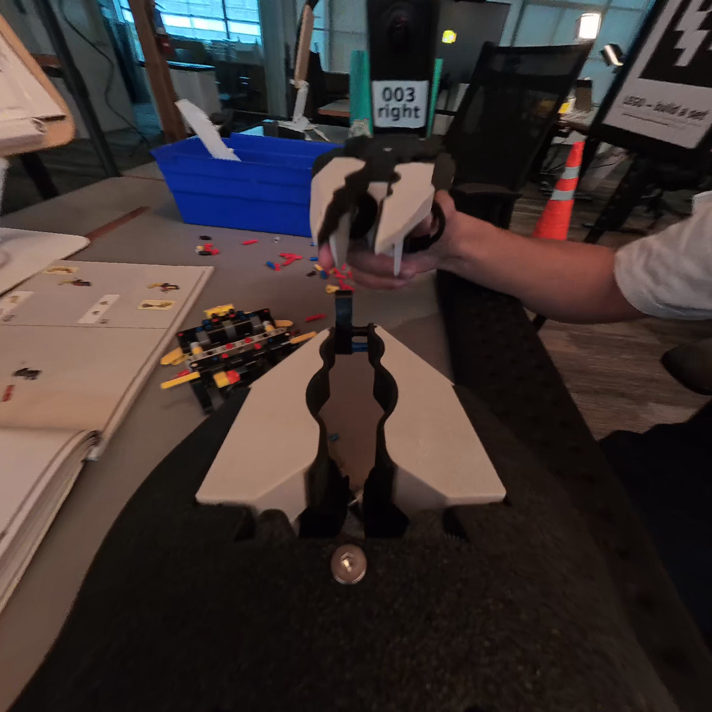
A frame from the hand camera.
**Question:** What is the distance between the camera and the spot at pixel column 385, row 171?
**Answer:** Roughly 0.214 meters.

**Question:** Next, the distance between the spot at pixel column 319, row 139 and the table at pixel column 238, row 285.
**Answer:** Roughly 1.130 meters.

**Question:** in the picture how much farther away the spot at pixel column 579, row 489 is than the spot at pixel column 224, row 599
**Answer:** Roughly 0.148 meters.

